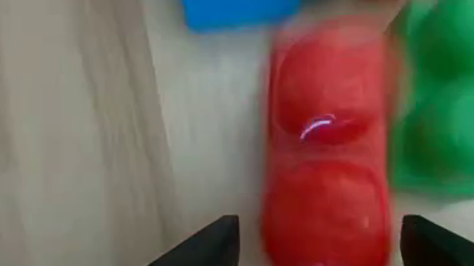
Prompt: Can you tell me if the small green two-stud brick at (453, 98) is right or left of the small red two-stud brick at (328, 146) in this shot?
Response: Right.

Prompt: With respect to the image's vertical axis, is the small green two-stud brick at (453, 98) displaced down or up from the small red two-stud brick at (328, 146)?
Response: Up.

